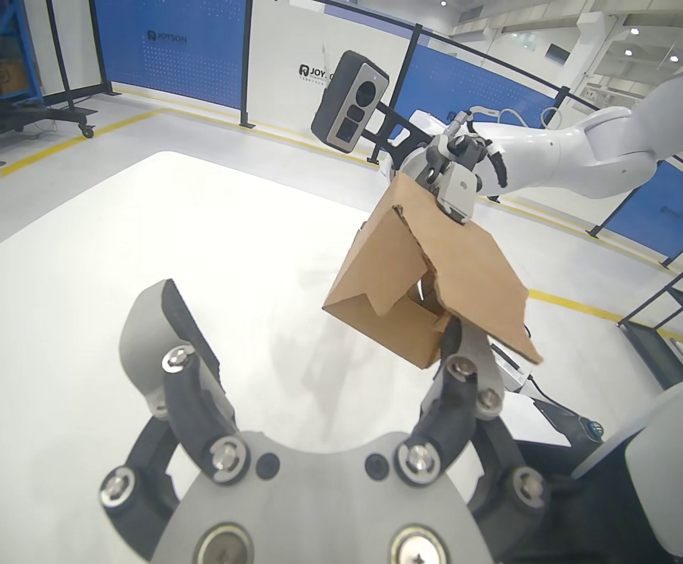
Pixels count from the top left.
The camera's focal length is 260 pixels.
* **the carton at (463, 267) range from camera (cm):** 11
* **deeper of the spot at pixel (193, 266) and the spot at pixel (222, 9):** spot at pixel (222, 9)
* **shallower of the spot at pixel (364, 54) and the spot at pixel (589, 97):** spot at pixel (364, 54)
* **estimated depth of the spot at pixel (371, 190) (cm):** 224
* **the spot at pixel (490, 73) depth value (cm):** 211
